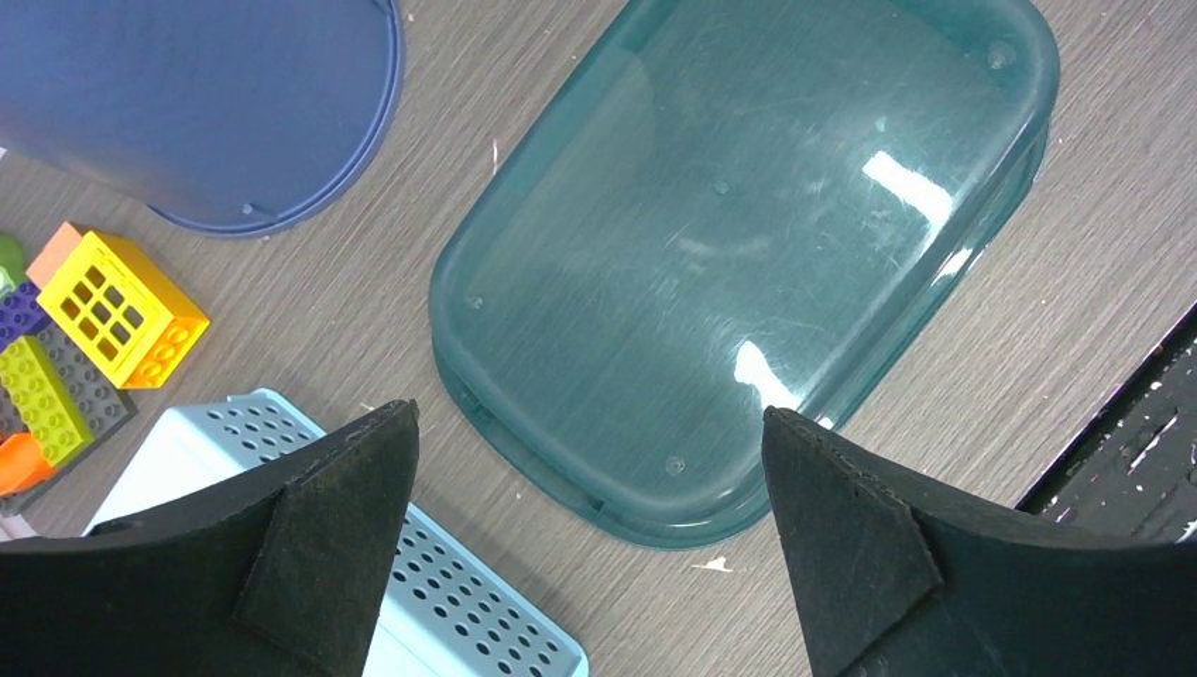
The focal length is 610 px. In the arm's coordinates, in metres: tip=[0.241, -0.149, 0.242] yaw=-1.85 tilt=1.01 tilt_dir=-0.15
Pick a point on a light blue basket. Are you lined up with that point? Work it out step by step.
Light blue basket: at (463, 628)
Going straight down, the gripper lands at: (648, 416)
Error right in the image ~ -0.103 m
Error up in the image ~ -0.113 m
Image right, in the arm's axes = (cos(yaw), sin(yaw)) = (cos(-1.85), sin(-1.85)) = (-0.276, -0.961)
Image up, in the arm's axes = (-sin(yaw), cos(yaw)) = (0.961, -0.276)
Move = error right * image right + error up * image up = -0.103 * (-0.276, -0.961) + (-0.113) * (0.961, -0.276) = (-0.080, 0.130) m
New position = tip + move = (0.241, -0.149) + (-0.080, 0.130) = (0.161, -0.019) m
Length of the move = sqrt((-0.080)**2 + 0.130**2) = 0.153 m
Lined up (within 0.02 m)? 0.153 >= 0.02, so no
